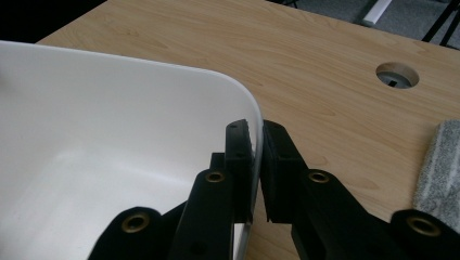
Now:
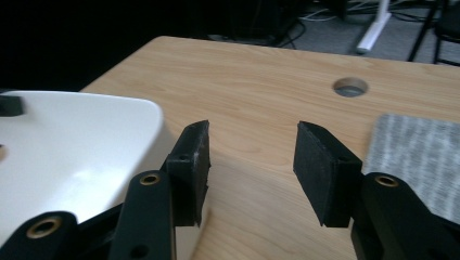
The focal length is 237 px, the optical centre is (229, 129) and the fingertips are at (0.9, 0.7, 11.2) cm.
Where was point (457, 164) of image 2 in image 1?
out of view
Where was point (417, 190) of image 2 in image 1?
out of view
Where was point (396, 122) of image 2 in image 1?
out of view
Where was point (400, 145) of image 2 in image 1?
out of view
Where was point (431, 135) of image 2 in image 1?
out of view
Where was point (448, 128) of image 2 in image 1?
out of view
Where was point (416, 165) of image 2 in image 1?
out of view
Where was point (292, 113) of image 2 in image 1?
[328, 99]
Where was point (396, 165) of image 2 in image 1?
out of view
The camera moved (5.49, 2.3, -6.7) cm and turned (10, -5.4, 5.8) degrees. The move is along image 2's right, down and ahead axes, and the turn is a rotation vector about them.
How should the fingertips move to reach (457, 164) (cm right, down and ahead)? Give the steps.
In image 1: out of view, so can't triangulate
Depth by eye ≈ 22.2 cm
Right of the camera = (x - centre x) × depth / focal length = (457 - 229) × 22.2 / 237 = 21.4 cm
Down from the camera = (y - centre y) × depth / focal length = (164 - 129) × 22.2 / 237 = 3.3 cm
From the fingertips = (right, down, depth) - fingertips = (21.4, 3.3, 22.2) - (0.9, 0.7, 11.2) = (20.5, 2.6, 11.0) cm
Would the fingertips close on that exact spot? no
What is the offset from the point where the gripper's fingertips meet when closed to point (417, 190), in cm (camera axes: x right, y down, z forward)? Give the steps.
In image 1: out of view, so can't triangulate
Depth by eye ≈ 21.2 cm
Right of the camera ≈ 17.1 cm
Down from the camera ≈ 5.5 cm
From the fingertips = (right, down, depth) - fingertips = (17.1, 5.5, 21.2) - (0.9, 0.7, 11.2) = (16.2, 4.8, 10.0) cm
Would the fingertips close on that exact spot? no
